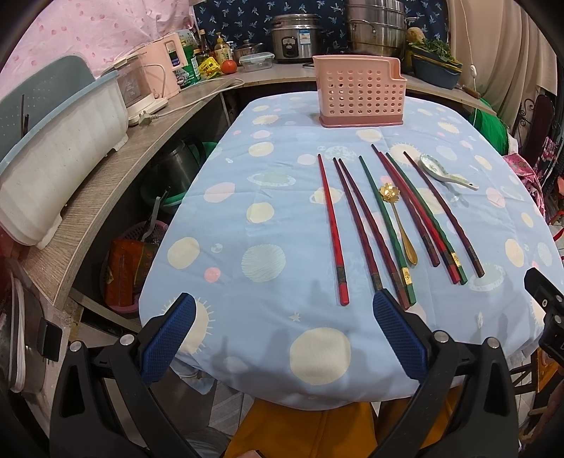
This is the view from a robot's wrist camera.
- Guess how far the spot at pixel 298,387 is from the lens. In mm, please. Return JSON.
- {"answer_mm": 149}
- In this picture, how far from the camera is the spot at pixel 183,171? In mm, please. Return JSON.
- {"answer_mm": 612}
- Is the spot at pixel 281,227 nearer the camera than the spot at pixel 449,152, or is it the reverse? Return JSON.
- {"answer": "spot at pixel 281,227"}
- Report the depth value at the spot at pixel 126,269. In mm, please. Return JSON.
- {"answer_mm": 379}
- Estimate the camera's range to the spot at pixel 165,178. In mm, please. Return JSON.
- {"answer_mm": 588}
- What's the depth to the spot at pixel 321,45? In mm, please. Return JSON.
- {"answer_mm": 745}
